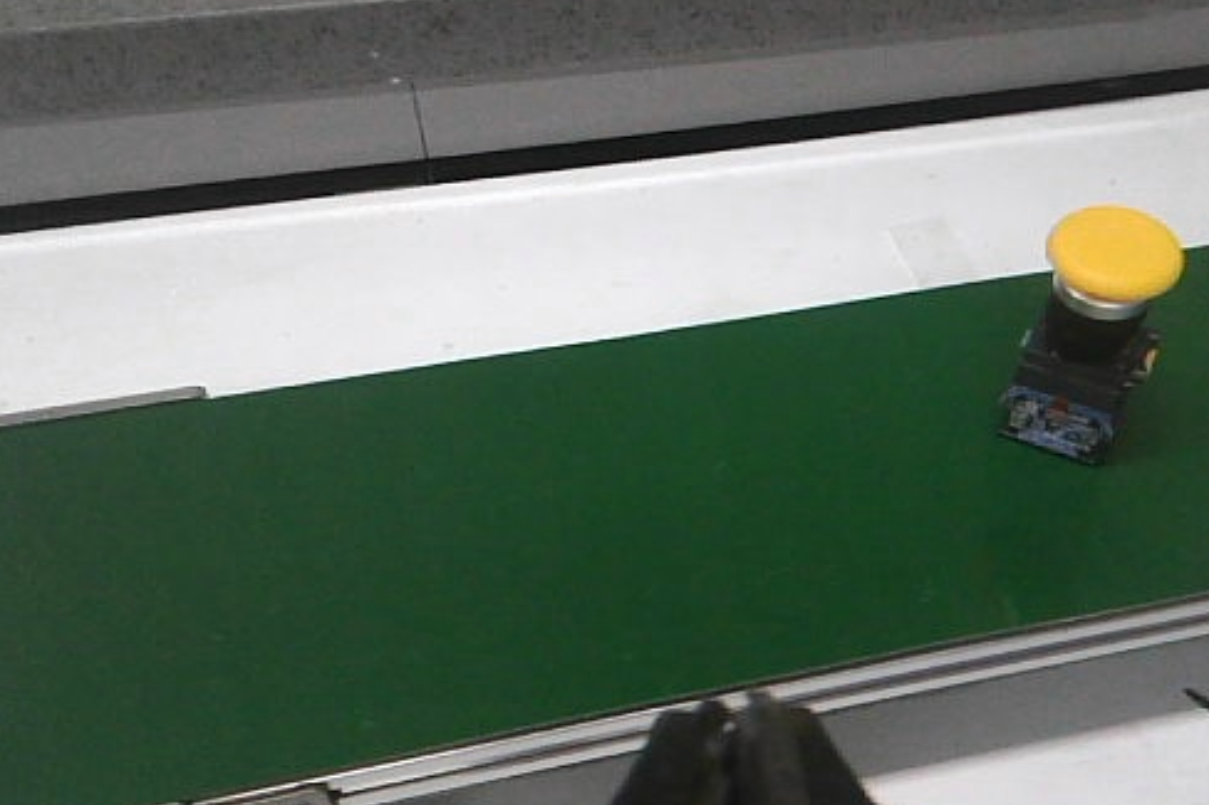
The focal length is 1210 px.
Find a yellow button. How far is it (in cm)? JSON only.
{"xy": [1113, 253], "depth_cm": 33.6}
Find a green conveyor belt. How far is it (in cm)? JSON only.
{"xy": [244, 590], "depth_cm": 35.9}
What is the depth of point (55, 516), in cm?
37.4
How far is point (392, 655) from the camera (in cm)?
34.5
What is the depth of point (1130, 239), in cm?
33.9
